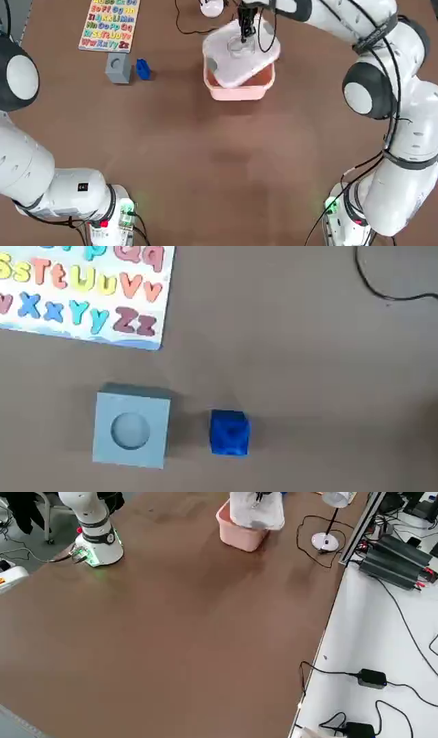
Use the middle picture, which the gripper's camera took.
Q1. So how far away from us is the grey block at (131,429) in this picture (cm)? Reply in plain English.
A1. Maybe 54.2 cm.

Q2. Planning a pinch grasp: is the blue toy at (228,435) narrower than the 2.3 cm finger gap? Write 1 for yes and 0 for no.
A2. 0

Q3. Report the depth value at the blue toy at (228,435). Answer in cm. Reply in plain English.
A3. Depth: 54.0 cm.

